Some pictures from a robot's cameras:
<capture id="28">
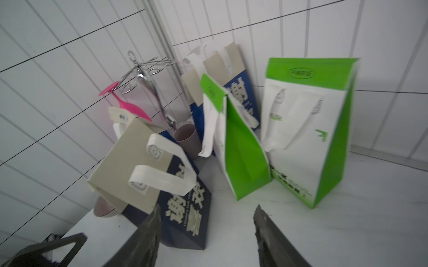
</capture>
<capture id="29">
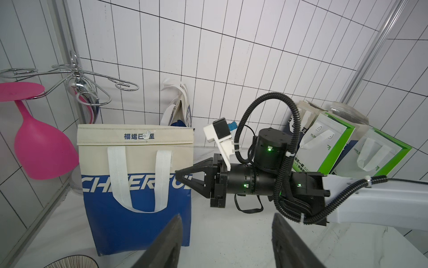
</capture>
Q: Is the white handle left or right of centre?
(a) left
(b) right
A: a
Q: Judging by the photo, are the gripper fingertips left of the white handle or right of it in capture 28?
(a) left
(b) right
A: b
